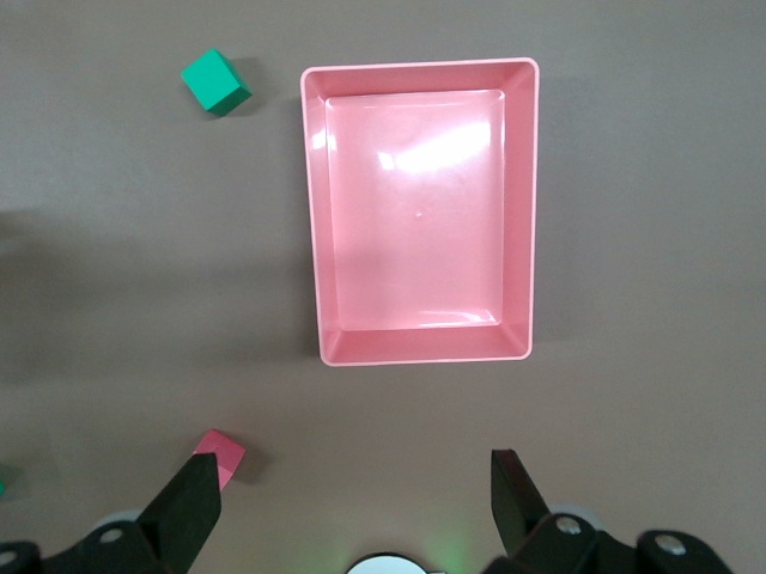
Edge to edge, the green cube at (211, 78) spans 2.1 inches.
The true width of the pink tray is 9.7 inches.
The direct distance between the green cube at (211, 78) and the pink tray at (421, 150) works out to 10.1 inches.
